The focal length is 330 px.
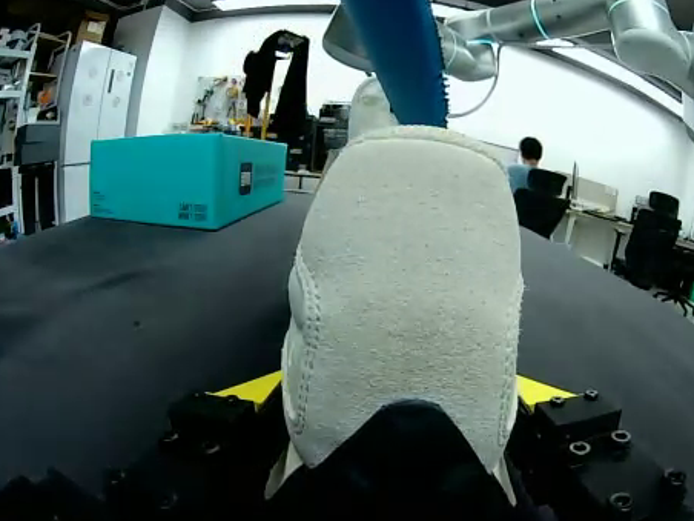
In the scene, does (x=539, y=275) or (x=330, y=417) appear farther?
(x=539, y=275)

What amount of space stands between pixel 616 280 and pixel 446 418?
0.525m

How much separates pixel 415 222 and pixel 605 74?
13.972ft

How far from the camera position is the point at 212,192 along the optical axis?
0.430 m

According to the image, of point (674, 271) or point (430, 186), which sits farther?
point (674, 271)

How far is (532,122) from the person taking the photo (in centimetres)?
274.5

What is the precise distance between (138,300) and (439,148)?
24.9 centimetres

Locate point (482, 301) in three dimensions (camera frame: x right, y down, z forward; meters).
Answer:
(0.032, 0.010, 0.072)

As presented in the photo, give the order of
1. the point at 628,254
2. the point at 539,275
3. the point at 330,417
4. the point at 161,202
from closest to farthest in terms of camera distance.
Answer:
the point at 330,417
the point at 539,275
the point at 161,202
the point at 628,254

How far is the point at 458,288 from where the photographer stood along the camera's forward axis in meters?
0.073

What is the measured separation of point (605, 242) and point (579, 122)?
1.412 metres

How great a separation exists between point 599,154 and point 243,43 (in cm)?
423.6

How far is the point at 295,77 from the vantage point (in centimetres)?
209.0

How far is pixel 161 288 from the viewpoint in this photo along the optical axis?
9.88 inches

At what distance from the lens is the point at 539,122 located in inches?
107.59

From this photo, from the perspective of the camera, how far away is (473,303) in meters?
0.072

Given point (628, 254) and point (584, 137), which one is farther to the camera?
point (584, 137)

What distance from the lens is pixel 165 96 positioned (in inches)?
112.99

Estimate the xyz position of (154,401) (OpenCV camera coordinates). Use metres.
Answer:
(-0.099, 0.069, 0.130)

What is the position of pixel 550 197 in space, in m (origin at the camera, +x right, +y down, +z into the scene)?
(1.243, -0.391, 1.690)

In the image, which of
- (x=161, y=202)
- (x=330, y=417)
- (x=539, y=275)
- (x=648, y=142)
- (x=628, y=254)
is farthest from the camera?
(x=648, y=142)

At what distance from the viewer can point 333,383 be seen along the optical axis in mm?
72
